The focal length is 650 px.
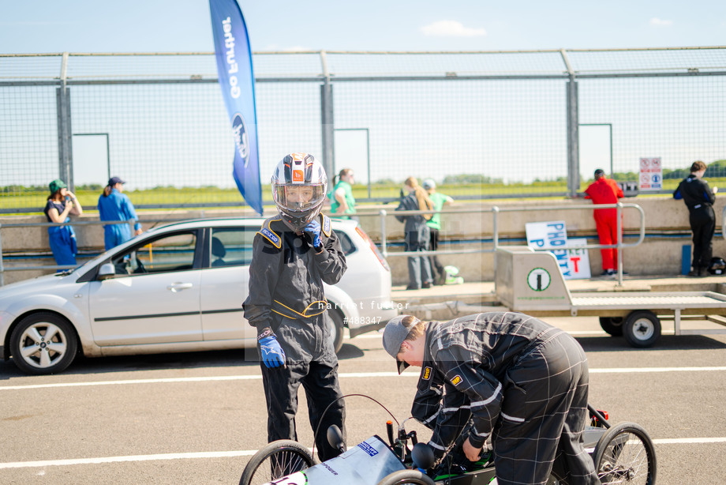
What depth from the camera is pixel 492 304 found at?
385 inches

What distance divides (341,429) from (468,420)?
0.84 metres

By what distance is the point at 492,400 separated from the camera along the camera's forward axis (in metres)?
2.94

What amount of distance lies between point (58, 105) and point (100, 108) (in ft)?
2.35

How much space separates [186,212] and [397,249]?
3.65m

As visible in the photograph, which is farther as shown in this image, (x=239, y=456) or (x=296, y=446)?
(x=239, y=456)

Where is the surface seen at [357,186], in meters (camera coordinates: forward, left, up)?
(11.17, 0.10, 0.95)

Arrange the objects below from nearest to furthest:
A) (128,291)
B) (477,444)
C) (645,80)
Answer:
(477,444)
(128,291)
(645,80)

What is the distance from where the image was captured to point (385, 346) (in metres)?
3.16

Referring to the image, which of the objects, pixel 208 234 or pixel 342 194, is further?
pixel 342 194

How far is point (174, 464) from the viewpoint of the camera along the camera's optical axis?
4.56m

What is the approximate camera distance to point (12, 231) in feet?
35.7

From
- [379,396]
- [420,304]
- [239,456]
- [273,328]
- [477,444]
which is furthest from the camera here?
[420,304]

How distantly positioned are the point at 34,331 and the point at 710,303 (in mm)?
7609

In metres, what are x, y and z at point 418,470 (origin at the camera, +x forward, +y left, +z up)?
(3.06, -0.26, -1.07)

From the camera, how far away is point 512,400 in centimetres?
302

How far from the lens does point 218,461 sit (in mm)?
4602

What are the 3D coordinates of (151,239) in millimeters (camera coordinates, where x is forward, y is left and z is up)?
(7336, 2388, 31)

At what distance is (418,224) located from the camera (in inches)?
411

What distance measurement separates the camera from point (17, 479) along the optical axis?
4391 mm

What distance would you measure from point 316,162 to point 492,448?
1.87m

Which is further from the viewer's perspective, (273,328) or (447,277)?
(447,277)

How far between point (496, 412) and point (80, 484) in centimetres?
292
